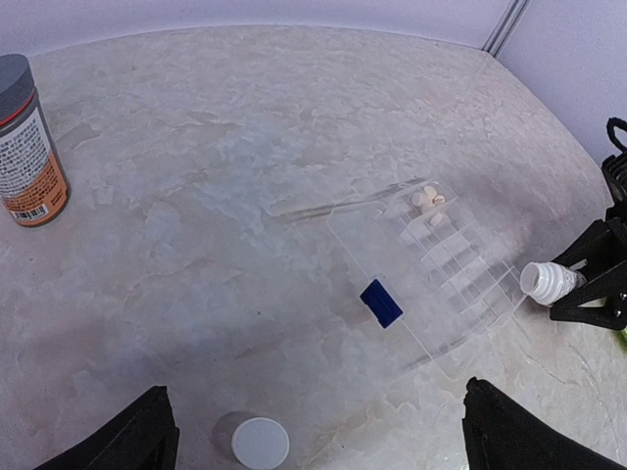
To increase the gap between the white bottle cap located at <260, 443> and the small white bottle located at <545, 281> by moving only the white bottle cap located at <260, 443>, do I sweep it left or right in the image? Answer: left
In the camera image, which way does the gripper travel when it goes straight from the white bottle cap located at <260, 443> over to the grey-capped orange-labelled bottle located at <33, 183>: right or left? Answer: left
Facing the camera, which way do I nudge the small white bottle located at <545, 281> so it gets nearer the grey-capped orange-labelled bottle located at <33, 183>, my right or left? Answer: right
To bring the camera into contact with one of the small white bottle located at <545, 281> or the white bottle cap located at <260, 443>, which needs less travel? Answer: the white bottle cap
